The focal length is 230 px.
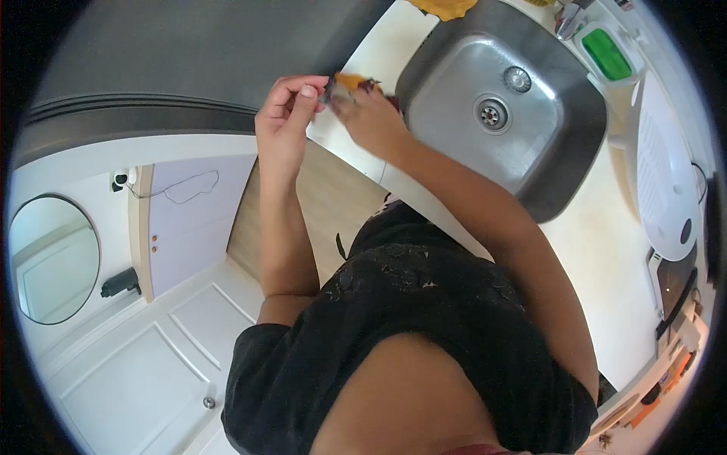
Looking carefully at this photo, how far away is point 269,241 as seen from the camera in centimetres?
27.4

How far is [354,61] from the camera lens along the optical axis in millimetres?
327

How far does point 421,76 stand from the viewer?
17.87 inches

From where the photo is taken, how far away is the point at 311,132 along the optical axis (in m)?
0.387

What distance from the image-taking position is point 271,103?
0.612 feet

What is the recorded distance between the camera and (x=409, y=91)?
466 millimetres

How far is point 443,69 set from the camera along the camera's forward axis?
0.444 metres

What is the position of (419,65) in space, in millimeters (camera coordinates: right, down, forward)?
(128, -391, 440)

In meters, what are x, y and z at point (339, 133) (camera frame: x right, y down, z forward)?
(-0.044, -0.165, 0.373)

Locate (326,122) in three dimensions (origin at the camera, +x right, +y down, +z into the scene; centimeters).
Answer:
(-6.8, -18.9, 37.1)

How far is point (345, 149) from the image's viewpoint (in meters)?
0.380

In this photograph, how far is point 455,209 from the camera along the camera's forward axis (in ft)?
0.980
